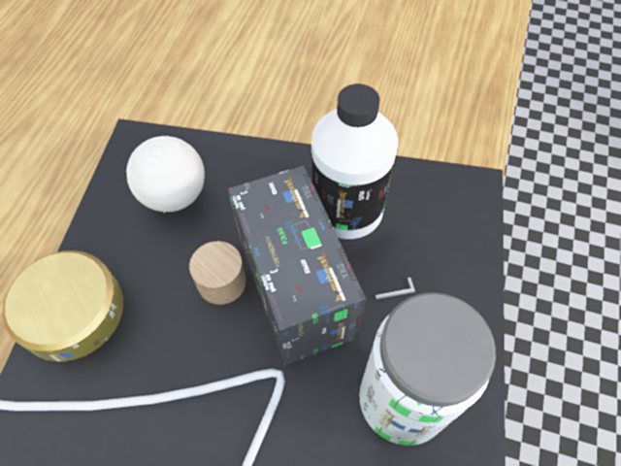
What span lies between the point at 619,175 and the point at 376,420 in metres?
1.523

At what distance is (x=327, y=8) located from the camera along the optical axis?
0.642m

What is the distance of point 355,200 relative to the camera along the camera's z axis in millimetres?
425

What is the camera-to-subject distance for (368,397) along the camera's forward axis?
0.358 meters

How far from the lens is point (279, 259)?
1.238ft

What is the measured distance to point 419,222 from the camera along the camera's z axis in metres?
0.488

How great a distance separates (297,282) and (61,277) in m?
0.197

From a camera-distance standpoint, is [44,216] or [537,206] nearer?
[44,216]

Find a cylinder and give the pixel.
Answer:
(218, 272)

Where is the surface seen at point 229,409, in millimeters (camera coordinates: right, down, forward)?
(-62, 134, 406)

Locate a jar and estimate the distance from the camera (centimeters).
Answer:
(425, 367), 28.5 centimeters

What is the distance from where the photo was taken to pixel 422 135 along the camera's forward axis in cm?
54.3

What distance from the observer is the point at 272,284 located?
36.8 cm

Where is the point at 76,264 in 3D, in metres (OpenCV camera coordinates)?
(-0.189, 0.025, 0.429)

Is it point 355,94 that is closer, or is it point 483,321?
point 483,321

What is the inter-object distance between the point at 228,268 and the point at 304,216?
8.0 centimetres

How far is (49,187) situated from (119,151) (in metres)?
0.074

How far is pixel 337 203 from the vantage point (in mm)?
433
